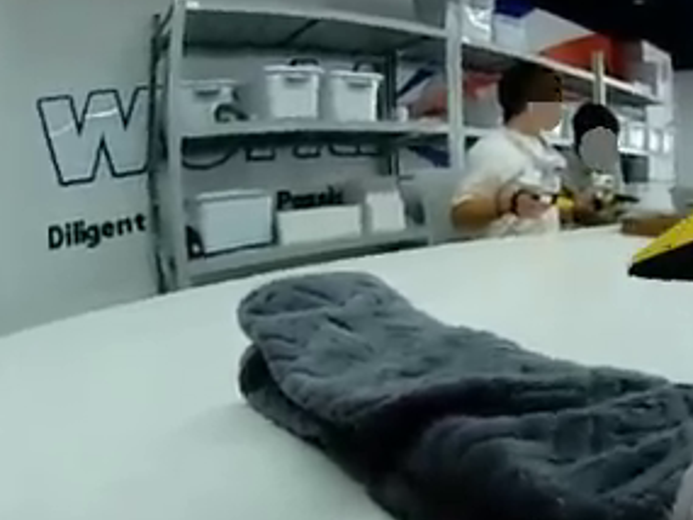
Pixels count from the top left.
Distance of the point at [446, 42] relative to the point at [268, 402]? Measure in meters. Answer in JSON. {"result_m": 2.81}
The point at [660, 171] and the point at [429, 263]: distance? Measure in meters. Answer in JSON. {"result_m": 4.46}
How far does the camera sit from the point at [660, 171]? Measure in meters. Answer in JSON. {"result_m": 4.33}
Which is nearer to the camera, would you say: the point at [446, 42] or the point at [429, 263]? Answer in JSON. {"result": "point at [429, 263]"}
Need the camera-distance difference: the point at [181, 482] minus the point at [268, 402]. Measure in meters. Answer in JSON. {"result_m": -0.08}
